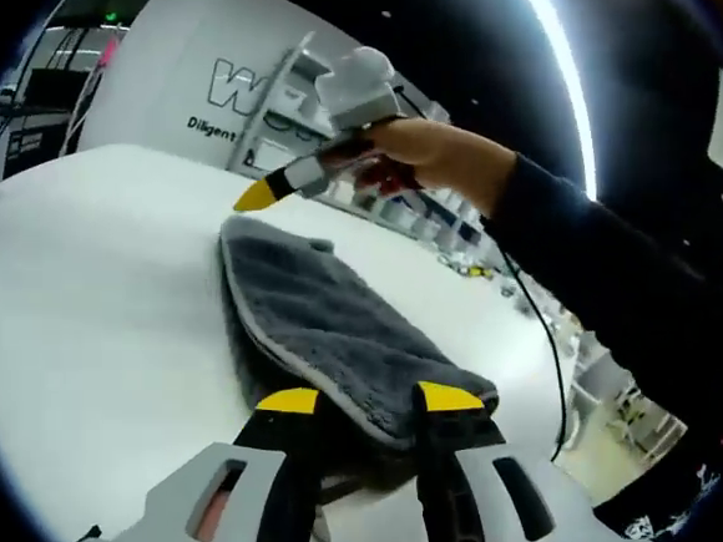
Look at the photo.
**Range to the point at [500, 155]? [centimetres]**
Roughly 18.7 cm

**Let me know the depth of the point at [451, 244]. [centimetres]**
Roughly 377.5 cm

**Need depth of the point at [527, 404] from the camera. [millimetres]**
Roughly 255 mm

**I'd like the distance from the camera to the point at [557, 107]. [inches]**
Roughly 75.6 in

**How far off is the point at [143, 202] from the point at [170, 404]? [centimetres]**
Roughly 32.9 cm

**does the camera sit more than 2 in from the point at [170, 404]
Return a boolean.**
True

